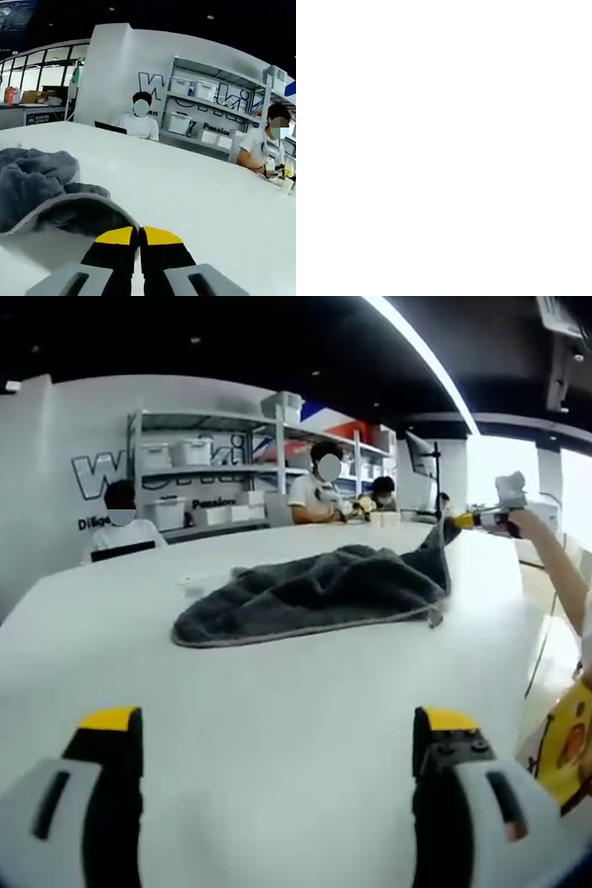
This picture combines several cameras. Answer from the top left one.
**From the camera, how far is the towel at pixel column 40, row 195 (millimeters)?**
Roughly 219 millimetres from the viewpoint.

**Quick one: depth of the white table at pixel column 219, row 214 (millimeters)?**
380 millimetres or so.

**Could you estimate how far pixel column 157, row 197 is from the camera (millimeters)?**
About 420 millimetres.

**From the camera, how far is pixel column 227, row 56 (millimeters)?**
Roughly 2311 millimetres.

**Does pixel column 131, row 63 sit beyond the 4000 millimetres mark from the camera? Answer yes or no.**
no

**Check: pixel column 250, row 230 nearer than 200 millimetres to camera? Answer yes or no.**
no

